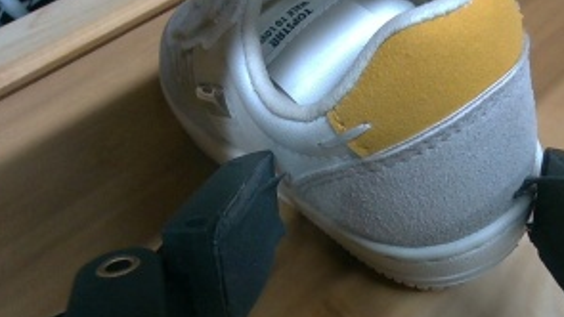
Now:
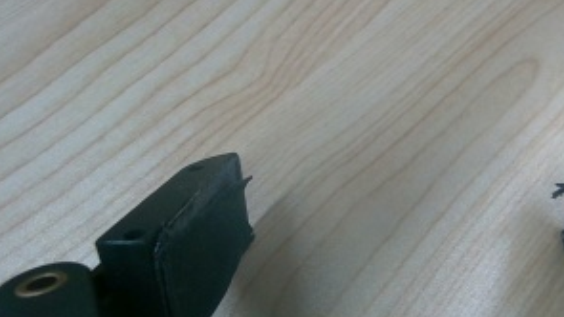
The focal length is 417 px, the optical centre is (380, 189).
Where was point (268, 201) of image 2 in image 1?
moved
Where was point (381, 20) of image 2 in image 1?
out of view
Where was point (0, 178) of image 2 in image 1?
out of view
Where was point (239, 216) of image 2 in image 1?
on the gripper
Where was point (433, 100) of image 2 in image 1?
out of view
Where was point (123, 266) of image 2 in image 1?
on the gripper
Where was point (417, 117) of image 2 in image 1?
out of view
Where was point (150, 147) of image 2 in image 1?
out of view
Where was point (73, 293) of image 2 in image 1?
on the gripper
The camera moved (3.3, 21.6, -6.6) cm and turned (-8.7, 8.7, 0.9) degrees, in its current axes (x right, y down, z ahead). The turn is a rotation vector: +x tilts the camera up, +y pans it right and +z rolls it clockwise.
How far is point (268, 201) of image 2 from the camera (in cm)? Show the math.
In image 1: it moved, so can't triangulate
Depth by eye ≈ 10.7 cm
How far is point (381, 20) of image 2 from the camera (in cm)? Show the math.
In image 1: out of view, so can't triangulate
Depth by eye ≈ 13.2 cm
